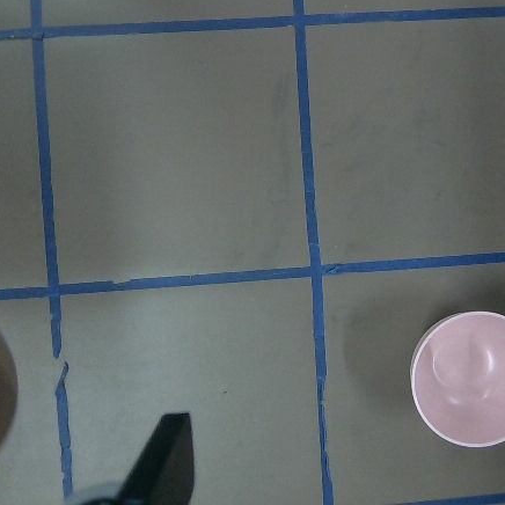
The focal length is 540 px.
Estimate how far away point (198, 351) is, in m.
0.505
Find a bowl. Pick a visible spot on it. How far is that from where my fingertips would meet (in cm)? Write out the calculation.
Where the fingertips would meet: at (352, 422), depth ≈ 16.0 cm
Bowl: at (476, 365), depth ≈ 52.0 cm
Forward = object depth - fingertip depth = 52.0 - 16.0 = 36.0 cm
Right of the fingertips ≈ 14.7 cm
Down from the fingertips ≈ 7.4 cm
Straight-line distance = sqrt(forward^2 + right^2 + down^2) = sqrt(36.0^2 + 14.7^2 + 7.4^2) = 39.6 cm
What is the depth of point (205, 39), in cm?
50.0
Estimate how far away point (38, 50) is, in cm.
49.1
